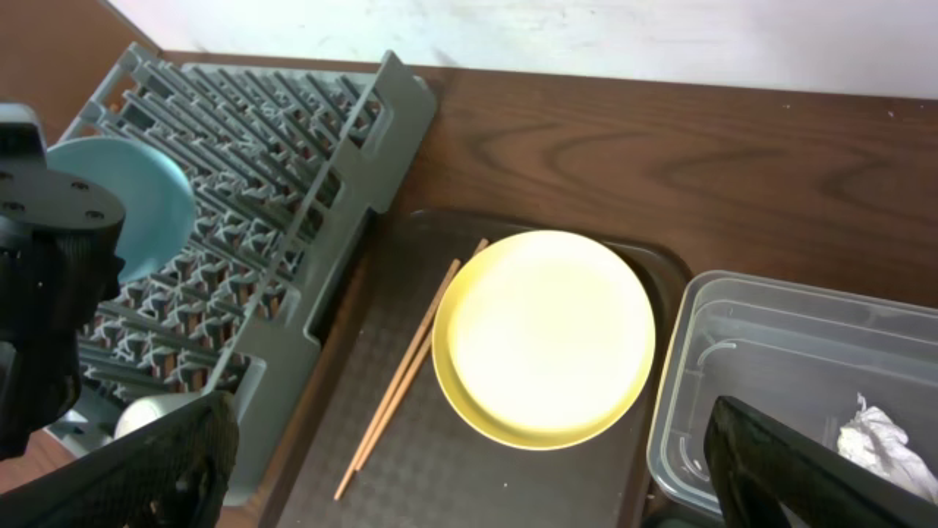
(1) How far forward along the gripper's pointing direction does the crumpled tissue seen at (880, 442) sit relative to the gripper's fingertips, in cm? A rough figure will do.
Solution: 15 cm.
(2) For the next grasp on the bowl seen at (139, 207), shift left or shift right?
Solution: Left.
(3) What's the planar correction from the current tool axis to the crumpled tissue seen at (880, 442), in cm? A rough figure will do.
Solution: Right by 26 cm, then down by 15 cm.
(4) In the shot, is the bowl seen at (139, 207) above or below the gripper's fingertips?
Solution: Above.
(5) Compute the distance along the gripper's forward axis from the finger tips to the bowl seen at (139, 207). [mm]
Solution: 273 mm.
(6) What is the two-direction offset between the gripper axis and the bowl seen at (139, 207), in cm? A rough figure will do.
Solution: Left by 25 cm, then down by 4 cm.
